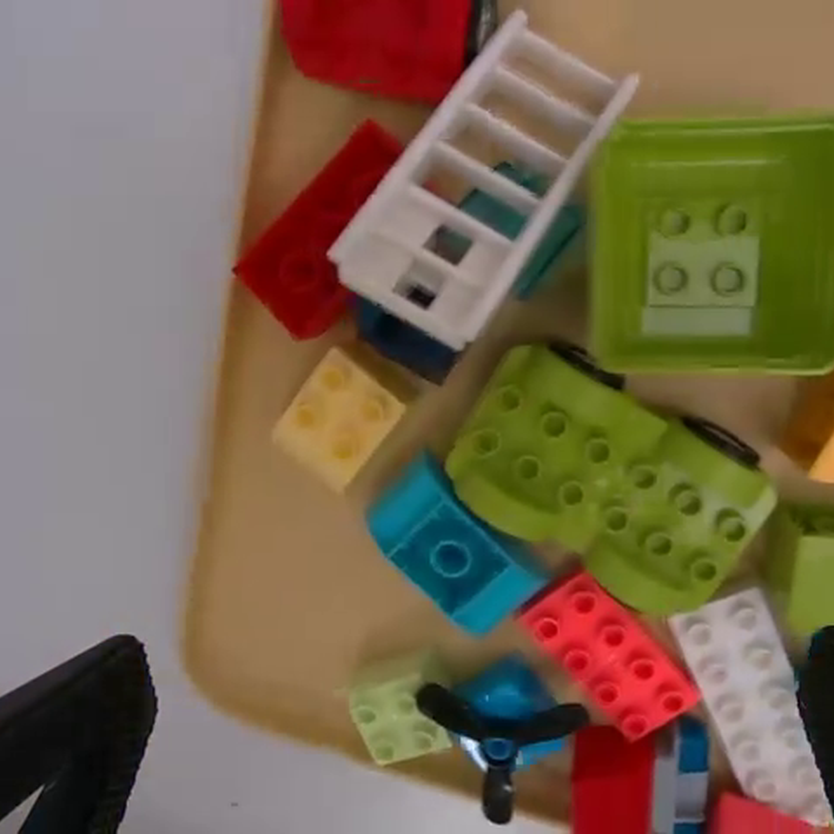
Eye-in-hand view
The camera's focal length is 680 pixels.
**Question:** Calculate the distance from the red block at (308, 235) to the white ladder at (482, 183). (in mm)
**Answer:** 63

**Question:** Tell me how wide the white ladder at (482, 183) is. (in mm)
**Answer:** 42

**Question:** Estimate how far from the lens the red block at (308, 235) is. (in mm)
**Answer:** 209

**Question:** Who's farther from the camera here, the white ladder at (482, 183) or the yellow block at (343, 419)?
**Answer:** yellow block

